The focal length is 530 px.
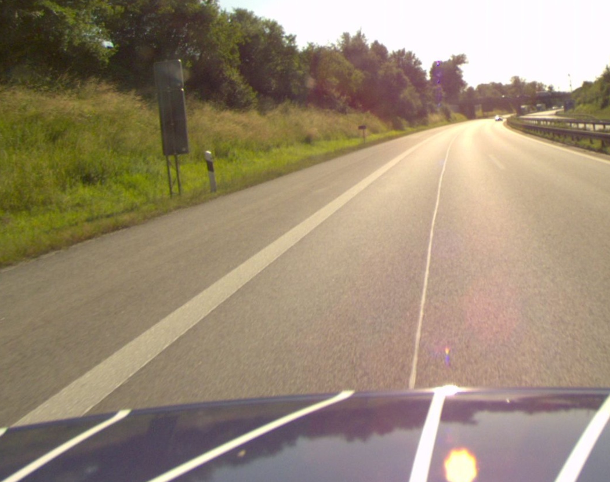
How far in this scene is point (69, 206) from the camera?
1344 centimetres

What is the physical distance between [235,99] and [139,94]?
785 cm

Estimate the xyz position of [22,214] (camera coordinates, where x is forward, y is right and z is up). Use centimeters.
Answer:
(1243, -538, 71)

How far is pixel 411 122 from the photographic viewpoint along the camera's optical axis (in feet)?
245

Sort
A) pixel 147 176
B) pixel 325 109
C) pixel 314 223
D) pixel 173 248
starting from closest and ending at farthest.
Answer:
pixel 173 248 → pixel 314 223 → pixel 147 176 → pixel 325 109

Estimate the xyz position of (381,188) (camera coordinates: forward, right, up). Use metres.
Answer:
(12.68, 1.87, 1.23)

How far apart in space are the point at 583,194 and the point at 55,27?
1729cm

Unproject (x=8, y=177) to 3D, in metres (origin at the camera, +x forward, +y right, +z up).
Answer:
(13.36, -6.12, 1.54)

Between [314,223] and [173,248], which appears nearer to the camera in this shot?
[173,248]

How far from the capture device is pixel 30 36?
18117 millimetres

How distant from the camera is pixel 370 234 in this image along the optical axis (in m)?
7.84

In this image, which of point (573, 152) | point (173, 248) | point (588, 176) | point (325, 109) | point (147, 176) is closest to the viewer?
point (173, 248)

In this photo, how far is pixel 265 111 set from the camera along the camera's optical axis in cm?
3272

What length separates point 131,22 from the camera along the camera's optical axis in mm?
27041

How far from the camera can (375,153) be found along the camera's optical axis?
24.4 metres

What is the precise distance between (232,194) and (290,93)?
3254cm

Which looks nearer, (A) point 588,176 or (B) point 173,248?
(B) point 173,248

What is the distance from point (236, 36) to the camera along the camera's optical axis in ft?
93.4

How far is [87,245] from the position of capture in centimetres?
870

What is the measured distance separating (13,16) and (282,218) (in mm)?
13216

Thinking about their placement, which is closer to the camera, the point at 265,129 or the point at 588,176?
the point at 588,176

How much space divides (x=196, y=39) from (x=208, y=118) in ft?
28.6

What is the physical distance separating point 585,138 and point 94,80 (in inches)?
807
